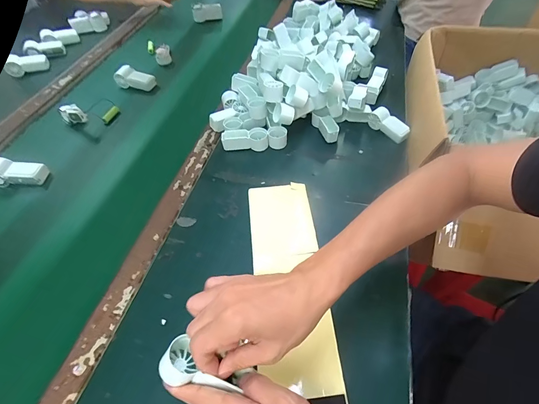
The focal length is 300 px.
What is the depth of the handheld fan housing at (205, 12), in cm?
101.7
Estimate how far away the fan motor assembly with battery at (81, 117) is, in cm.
67.4
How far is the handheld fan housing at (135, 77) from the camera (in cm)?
76.4
